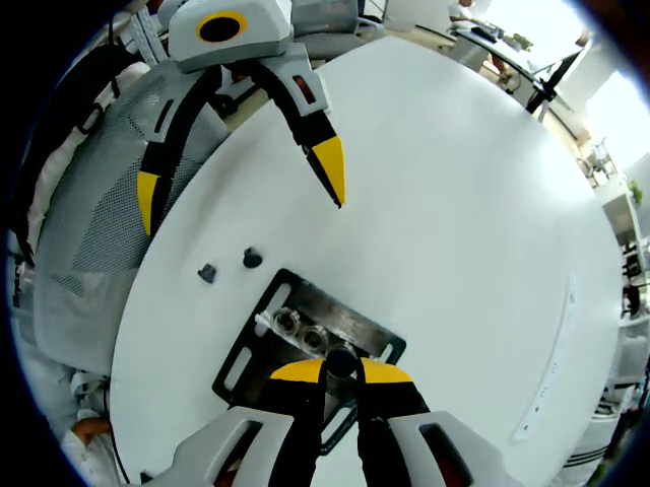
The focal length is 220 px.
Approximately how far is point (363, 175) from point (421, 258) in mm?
110

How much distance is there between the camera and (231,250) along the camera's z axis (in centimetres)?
20.4

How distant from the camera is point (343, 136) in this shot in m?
0.24

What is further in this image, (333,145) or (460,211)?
(460,211)

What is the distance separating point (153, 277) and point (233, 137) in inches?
8.21

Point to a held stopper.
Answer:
(342, 359)

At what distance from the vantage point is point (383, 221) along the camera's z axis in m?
0.21

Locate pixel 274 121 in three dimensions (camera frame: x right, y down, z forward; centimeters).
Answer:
(-8.1, -18.3, 24.1)

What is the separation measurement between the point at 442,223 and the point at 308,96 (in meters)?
0.18

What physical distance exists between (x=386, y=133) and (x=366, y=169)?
0.234 ft

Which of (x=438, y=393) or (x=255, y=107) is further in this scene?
(x=255, y=107)

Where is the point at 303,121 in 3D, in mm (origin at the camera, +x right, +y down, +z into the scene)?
(-21, -91, 123)

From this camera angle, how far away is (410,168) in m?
0.23

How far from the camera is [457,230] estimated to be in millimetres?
215

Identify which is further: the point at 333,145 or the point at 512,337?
the point at 512,337

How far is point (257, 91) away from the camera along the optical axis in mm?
1263

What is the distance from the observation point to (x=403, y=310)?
196 mm

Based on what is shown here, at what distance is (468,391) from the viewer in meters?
0.18
